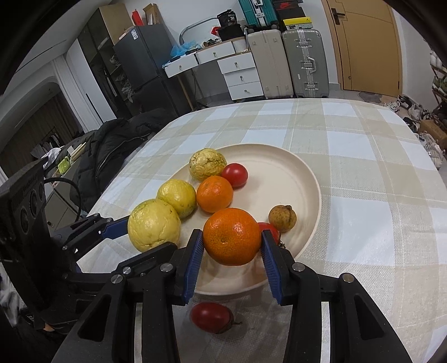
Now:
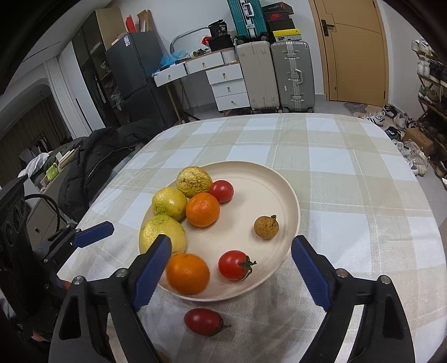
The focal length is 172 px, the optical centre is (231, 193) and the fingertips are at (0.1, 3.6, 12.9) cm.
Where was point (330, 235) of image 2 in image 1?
[352, 223]
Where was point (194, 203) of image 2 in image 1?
[205, 187]
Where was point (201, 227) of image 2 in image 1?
[213, 213]
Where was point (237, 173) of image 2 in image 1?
[252, 156]
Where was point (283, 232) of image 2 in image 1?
[302, 220]
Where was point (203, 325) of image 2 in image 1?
[211, 321]
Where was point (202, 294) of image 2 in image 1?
[212, 287]
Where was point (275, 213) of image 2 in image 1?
[291, 202]
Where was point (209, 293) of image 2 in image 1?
[220, 287]
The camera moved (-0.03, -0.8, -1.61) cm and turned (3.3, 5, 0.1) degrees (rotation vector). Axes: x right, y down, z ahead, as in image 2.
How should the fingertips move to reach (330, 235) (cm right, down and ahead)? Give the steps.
In image 1: (352, 223)
Lens distortion: too large to triangulate
Depth by eye: about 16.3 cm
Right of the camera: about 10.9 cm
Down from the camera: about 4.7 cm
From the fingertips = (right, down, depth) - fingertips = (10.9, 4.7, 16.3) - (0.1, 3.6, 12.9) = (10.8, 1.1, 3.4) cm
If I closed now, would that point be between the fingertips? no
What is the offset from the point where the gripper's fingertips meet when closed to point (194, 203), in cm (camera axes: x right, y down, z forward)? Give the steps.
In image 1: (205, 187)
Lens distortion: small
With the camera's turn undone = (205, 187) rotated by (-3.3, -5, -0.1) degrees = (189, 197)
Parallax in y = 197 - 203 = -6 px, too small to triangulate
Depth by eye: about 19.2 cm
Right of the camera: about -4.3 cm
Down from the camera: about 1.2 cm
From the fingertips = (right, down, depth) - fingertips = (-4.3, 1.2, 19.2) - (0.1, 3.6, 12.9) = (-4.4, -2.4, 6.3) cm
If I closed now, would that point be between the fingertips? no
